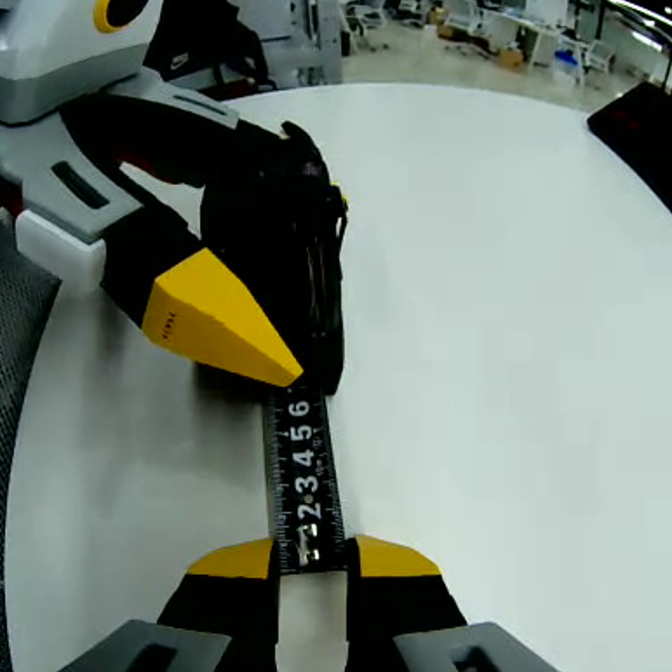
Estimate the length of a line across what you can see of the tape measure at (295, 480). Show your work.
Actual span ≈ 2.2 cm
Opposite edges: (268, 484), (334, 476)
Apparent span = sqrt((334 - 268)^2 + (484 - 476)^2) = 66 px
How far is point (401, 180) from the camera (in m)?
0.249
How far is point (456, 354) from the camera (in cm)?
16.8
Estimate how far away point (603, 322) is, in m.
0.167
